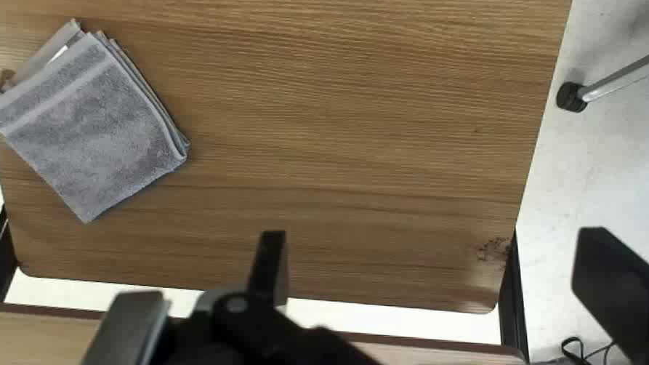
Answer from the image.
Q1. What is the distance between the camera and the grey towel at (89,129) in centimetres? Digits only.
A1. 57.6

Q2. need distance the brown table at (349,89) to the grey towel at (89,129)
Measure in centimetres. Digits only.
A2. 27.8

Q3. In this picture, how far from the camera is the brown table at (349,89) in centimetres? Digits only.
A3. 56.6

